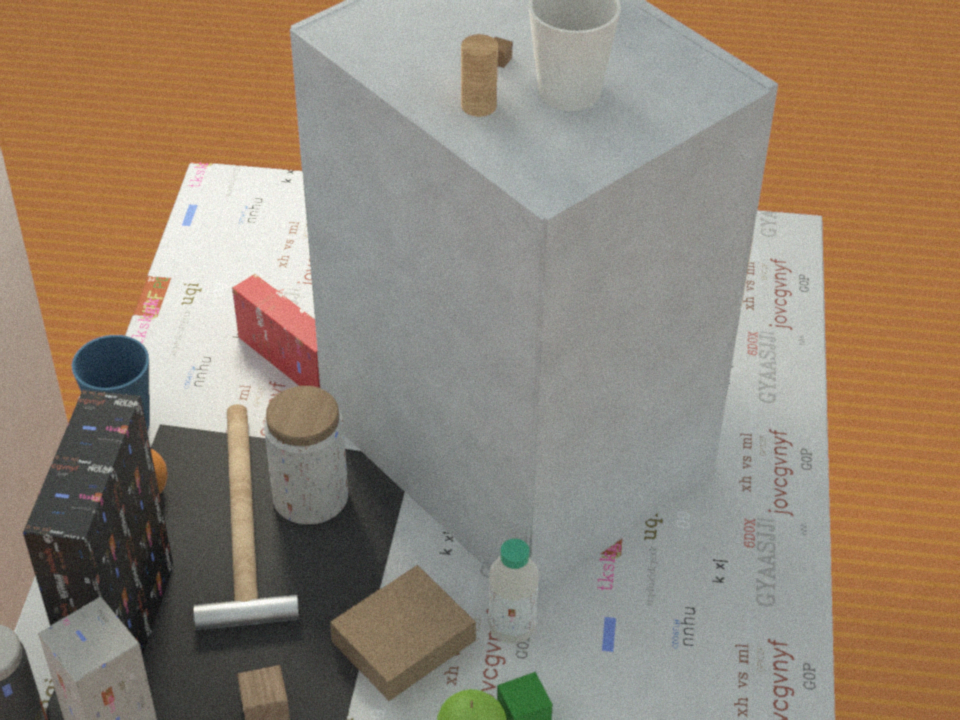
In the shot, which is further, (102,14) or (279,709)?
(102,14)

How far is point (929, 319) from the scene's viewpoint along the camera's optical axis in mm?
3416

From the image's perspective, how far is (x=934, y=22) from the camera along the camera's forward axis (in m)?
4.12

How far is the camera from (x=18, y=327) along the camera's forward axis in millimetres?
2581

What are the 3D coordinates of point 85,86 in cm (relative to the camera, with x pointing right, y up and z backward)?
(-90.1, 62.5, -392.1)

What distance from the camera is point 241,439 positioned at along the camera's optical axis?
2.01 m

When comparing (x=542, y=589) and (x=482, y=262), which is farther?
(x=542, y=589)

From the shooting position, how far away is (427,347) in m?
1.76

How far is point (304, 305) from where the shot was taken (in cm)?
220.1

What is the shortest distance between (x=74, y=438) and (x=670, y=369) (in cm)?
60.9

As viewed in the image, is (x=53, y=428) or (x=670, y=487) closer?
(x=670, y=487)

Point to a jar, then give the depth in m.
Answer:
(306, 454), 1.859 m

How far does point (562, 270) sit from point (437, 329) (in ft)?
0.75

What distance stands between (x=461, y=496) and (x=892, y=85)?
2.42 m

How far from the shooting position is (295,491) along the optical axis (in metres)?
1.91

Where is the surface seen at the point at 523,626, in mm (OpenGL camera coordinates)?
(46, -283, -1824)

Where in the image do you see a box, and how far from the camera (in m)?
(277, 330), 2.065 m

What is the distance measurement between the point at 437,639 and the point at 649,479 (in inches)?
11.86

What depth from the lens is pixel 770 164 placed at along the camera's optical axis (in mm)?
3748
